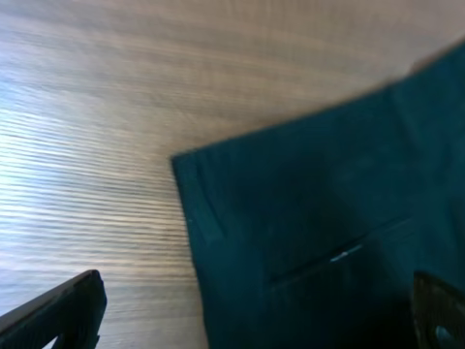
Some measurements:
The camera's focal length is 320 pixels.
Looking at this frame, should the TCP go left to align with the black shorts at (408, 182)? no
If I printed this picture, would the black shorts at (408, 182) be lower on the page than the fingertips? No.
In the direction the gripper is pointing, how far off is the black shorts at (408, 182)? Around 5.7 in forward.
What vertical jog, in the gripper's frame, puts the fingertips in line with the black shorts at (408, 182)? The gripper should go 1.6 in down.
